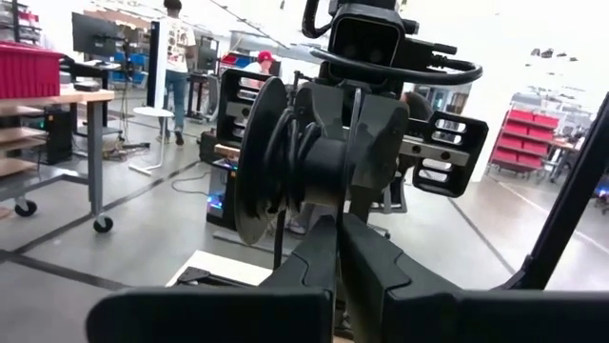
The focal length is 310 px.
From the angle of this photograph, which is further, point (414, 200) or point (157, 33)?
point (414, 200)

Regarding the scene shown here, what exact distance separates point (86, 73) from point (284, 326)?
16.547ft

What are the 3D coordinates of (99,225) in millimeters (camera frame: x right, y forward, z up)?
(-1572, 2319, -389)

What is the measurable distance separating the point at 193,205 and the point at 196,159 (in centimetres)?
148.5

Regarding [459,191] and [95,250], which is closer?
[459,191]

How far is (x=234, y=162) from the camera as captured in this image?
251.5 centimetres

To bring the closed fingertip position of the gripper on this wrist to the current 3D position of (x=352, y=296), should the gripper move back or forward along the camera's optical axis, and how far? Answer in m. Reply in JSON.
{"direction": "back", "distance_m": 0.025}

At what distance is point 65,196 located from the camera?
2.735 meters

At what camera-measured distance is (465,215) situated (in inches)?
166.09

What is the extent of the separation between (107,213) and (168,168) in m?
1.342

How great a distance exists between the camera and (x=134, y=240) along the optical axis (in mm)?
2342

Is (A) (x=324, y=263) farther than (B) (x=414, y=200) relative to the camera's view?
No

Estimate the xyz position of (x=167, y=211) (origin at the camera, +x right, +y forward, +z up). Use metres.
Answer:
(-1.295, 2.872, -0.345)

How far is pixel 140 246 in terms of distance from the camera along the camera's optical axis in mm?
2293

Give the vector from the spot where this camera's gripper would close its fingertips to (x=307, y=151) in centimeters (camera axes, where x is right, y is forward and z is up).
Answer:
(-1.0, 1.7, 2.8)

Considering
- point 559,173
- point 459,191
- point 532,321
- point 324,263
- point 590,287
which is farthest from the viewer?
point 559,173

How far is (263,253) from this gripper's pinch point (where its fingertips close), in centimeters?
252.4

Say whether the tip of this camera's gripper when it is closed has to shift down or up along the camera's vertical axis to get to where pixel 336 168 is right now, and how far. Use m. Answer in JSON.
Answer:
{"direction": "up", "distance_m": 0.021}

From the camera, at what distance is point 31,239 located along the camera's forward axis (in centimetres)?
211.3

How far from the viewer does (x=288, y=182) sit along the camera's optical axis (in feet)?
0.400

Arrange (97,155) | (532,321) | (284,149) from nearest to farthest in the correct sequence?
1. (532,321)
2. (284,149)
3. (97,155)

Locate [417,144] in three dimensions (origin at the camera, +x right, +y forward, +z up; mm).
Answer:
(74, 204, 20)

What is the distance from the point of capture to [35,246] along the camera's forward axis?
2061 mm

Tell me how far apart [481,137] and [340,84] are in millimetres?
100

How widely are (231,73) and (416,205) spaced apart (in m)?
4.341

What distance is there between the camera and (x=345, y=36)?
0.670 ft

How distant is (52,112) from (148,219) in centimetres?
150.0
